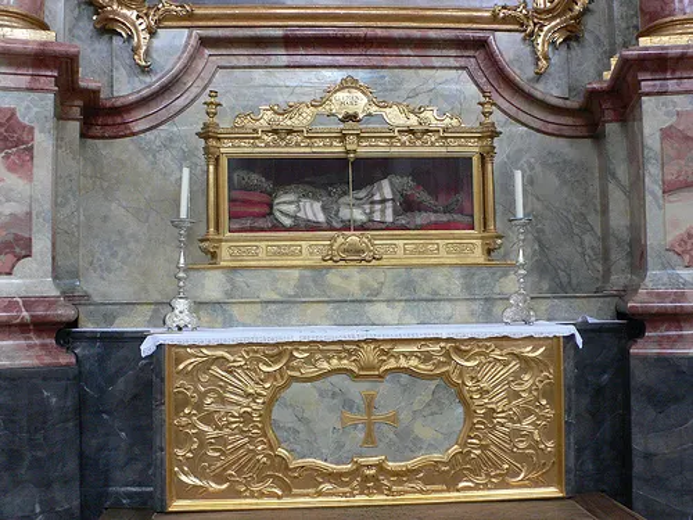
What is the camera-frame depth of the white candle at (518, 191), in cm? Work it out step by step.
Edge pixels: (518, 169), (519, 218)
Physical span parallel to the image plane ≈ 27.2 cm
Apparent span = √((519 − 518)² + (218 − 169)²) = 49 px
Focal length ≈ 860 px
Depth = focal length × physical span ÷ apparent span = 860 × 27.2 ÷ 49 = 477.4 cm
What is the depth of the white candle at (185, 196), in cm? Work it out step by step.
Edge pixels: (186, 166), (184, 218)
Physical span parallel to the image plane ≈ 28.3 cm
Apparent span = √((186 − 184)² + (218 − 166)²) = 52 px
Depth = focal length × physical span ÷ apparent span = 860 × 28.3 ÷ 52 = 468.0 cm
